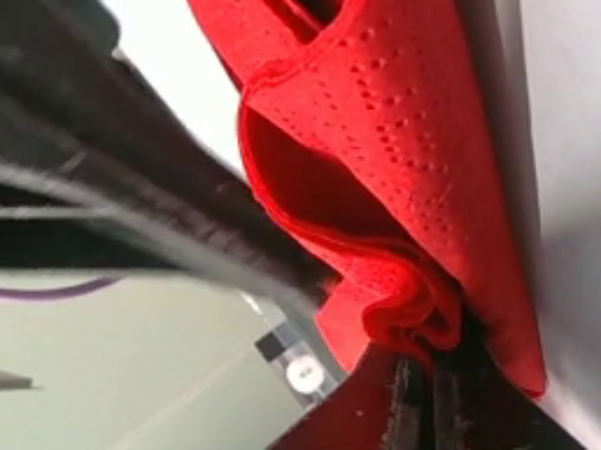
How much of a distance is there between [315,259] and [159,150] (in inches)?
1.27

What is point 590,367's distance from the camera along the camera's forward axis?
0.121 m

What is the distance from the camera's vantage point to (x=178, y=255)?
0.165m

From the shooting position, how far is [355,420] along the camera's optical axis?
3.67 inches

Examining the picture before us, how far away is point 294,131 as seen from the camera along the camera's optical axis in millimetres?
111

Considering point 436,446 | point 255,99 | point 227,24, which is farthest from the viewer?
point 227,24

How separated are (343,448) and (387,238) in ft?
0.139

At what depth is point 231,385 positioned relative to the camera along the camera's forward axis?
6.228 feet

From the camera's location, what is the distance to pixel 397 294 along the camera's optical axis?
12.6cm

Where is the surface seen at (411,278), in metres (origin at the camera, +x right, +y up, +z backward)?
(0.015, -0.007, -0.122)

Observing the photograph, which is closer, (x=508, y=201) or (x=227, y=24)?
(x=508, y=201)

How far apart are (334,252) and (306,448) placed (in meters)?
0.043

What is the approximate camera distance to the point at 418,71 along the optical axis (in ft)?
0.292

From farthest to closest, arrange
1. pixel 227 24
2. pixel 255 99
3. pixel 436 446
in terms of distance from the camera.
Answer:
pixel 227 24, pixel 255 99, pixel 436 446

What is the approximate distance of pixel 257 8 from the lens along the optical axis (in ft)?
0.382

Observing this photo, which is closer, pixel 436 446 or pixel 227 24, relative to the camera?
pixel 436 446

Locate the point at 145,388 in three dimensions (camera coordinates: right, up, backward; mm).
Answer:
(-294, -316, -1834)

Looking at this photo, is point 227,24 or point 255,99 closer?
point 255,99

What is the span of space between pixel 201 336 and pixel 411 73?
177.3cm

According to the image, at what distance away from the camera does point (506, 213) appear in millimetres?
111

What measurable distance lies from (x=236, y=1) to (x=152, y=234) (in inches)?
2.14

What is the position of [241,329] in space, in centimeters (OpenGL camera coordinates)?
(-11.4, -20.9, -186.0)

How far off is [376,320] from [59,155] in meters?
0.058
